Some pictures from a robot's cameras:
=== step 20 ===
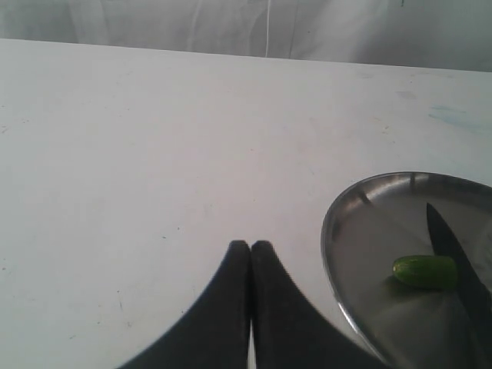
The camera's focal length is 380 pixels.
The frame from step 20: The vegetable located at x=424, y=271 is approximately 1 inch in width.
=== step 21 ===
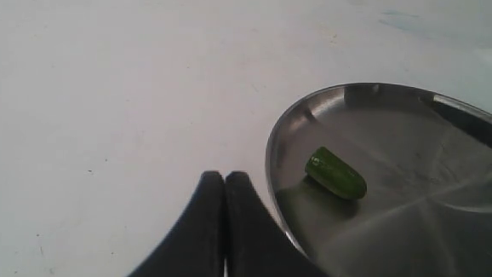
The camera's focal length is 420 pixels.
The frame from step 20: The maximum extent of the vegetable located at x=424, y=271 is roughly 2 inches.
